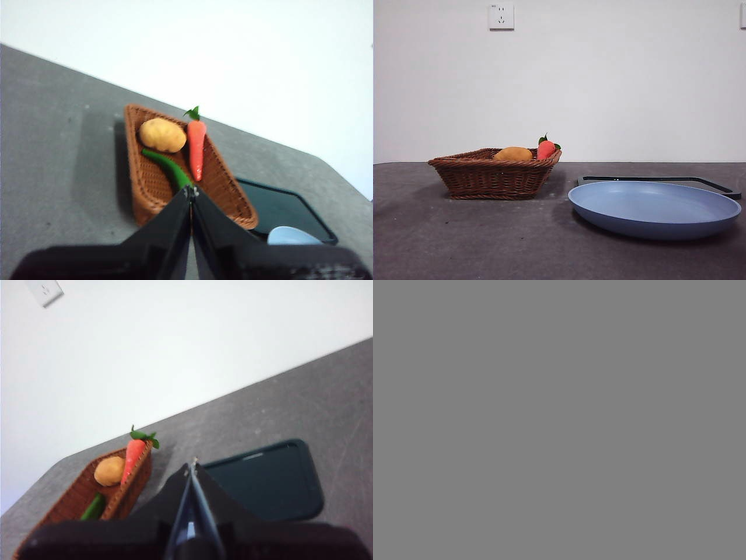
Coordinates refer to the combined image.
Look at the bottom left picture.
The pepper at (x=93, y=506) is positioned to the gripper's left.
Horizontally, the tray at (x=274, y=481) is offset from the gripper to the right.
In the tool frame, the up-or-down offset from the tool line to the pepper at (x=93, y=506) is 26.7 centimetres down.
